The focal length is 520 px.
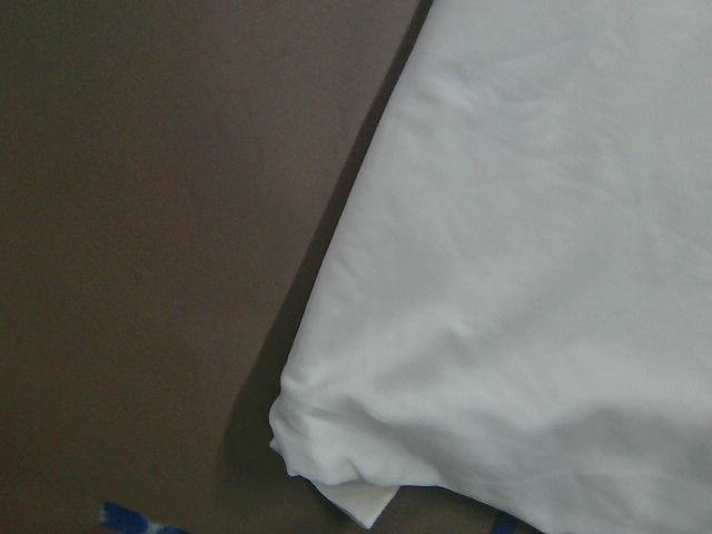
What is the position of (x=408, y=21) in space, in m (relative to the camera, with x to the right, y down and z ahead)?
(0.024, -0.112, 0.233)

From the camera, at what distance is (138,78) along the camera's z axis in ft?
0.71

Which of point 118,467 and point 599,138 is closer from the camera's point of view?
point 118,467

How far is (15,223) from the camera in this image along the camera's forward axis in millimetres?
213

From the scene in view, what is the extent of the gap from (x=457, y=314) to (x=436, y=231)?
0.04 m

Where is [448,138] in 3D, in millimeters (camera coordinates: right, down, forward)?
(42, -59, 234)

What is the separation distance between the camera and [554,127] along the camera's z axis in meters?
0.24

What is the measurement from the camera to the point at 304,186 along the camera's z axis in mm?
230

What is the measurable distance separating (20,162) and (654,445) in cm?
30.6

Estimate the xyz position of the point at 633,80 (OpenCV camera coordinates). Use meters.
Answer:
(0.134, -0.091, 0.249)

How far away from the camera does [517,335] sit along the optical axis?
23.8cm

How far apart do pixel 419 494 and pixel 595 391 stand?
0.307 ft

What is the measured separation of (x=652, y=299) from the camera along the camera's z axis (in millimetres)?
252

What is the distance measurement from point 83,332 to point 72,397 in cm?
2.9

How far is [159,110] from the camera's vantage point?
0.22 m

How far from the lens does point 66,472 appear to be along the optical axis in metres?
0.22

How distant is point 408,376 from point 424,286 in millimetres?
41

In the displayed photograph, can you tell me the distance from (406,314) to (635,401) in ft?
0.38

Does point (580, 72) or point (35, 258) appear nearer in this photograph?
point (35, 258)

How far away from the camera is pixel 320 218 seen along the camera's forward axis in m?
0.23
